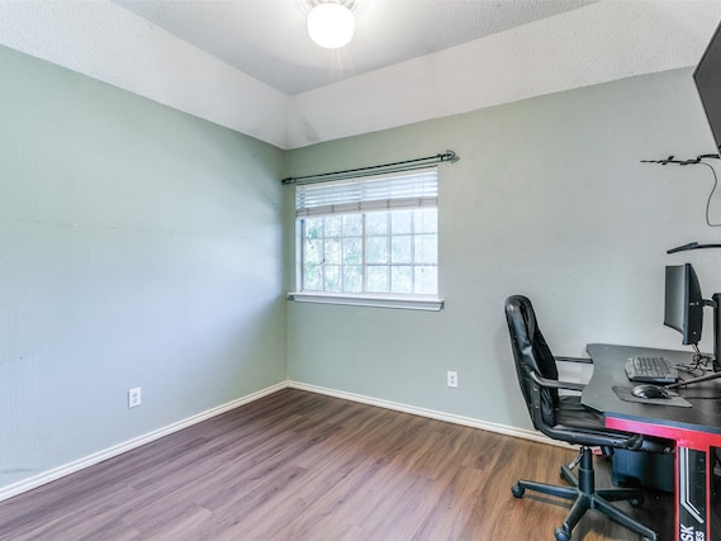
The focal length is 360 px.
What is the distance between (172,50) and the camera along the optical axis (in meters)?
2.37

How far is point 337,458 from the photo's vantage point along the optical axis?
2299 mm

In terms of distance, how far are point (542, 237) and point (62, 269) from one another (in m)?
3.03

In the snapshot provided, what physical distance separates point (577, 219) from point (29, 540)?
11.1ft

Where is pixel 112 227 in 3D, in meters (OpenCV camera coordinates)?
(-1.60, -0.28, 2.31)

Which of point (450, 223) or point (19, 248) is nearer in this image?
point (19, 248)

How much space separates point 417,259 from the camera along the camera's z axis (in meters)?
3.06

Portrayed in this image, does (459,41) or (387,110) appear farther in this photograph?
(387,110)

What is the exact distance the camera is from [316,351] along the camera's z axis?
3.47m

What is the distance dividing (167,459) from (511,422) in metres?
2.32

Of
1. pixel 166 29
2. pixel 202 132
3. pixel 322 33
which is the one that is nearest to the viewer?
pixel 322 33

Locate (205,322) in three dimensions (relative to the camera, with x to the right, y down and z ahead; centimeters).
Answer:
(-124, 42, 289)

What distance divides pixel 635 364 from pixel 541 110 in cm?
171

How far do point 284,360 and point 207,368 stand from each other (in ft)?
2.90

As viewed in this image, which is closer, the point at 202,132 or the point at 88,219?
the point at 88,219

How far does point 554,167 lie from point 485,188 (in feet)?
1.48

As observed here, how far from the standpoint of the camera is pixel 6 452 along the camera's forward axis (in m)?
1.89

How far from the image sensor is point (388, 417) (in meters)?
2.92

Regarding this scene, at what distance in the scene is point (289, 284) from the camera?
143 inches

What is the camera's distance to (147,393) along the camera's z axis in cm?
249

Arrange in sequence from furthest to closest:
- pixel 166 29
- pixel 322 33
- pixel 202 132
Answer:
1. pixel 202 132
2. pixel 166 29
3. pixel 322 33

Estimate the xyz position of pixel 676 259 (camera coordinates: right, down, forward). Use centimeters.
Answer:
(185, -7, 216)

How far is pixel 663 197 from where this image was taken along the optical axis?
2185 millimetres
